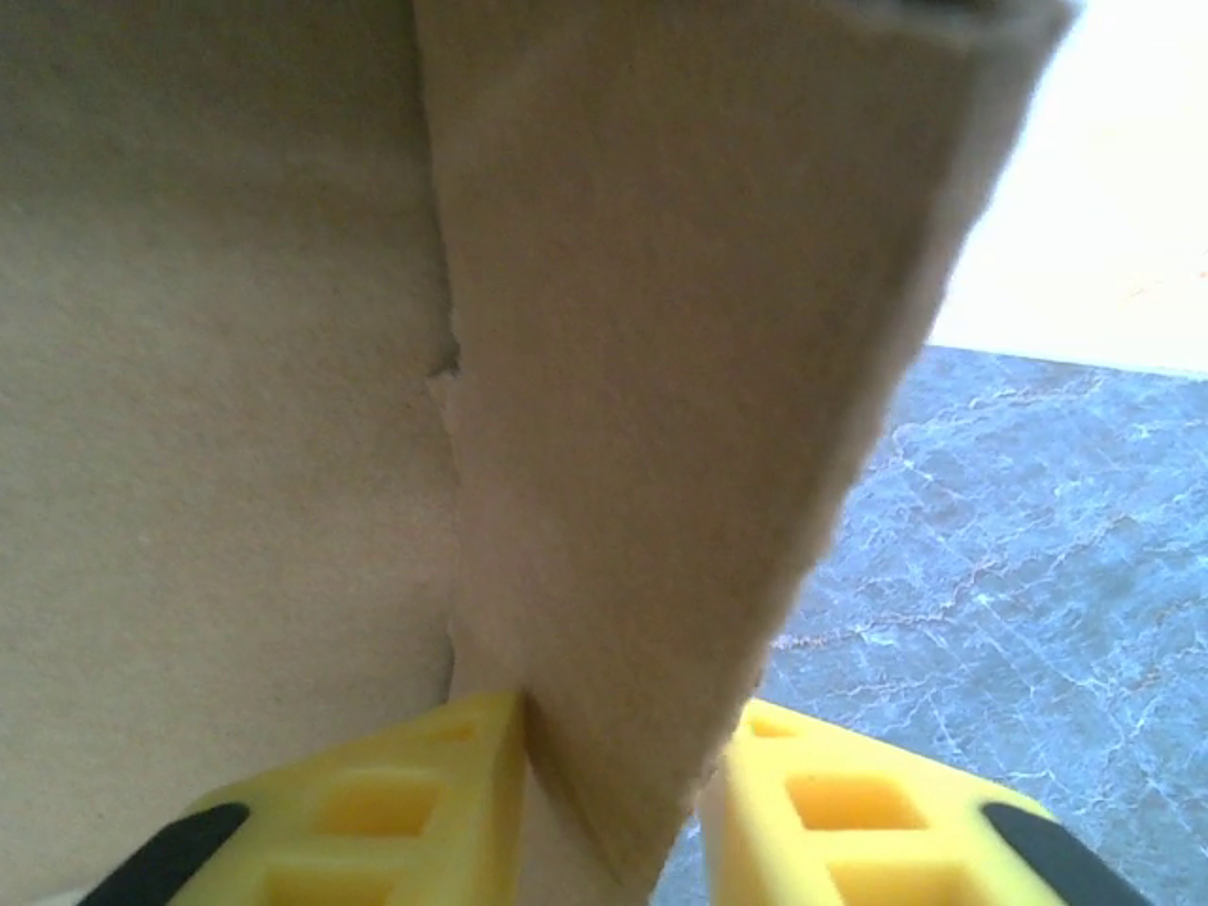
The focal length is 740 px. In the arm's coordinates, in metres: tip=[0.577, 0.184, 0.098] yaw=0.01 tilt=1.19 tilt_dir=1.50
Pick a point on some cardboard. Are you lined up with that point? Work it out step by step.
Cardboard: pixel (652, 510)
Going straight down, the gripper lands at: (614, 724)
Error right in the picture ≈ -0.006 m (measured parallel to the ground, though from here the point appears right of the landing spot)
Error up in the picture ≈ 0.001 m
Picture right, in the arm's axes = (cos(yaw), sin(yaw)) = (cos(0.01), sin(0.01)) = (1.000, 0.010)
Picture up, in the arm's axes = (-sin(yaw), cos(yaw)) = (-0.010, 1.000)
Move = error right × picture right + error up × picture up = -0.006 × (1.000, 0.010) + 0.001 × (-0.010, 1.000) = (-0.006, 0.001) m
Goal = tip + move = (0.577, 0.184) + (-0.006, 0.001) = (0.571, 0.185) m
Distance to move = √((-0.006)² + 0.001²) = 0.006 m
Lined up (within 0.02 m)? 0.006 < 0.02, so yes
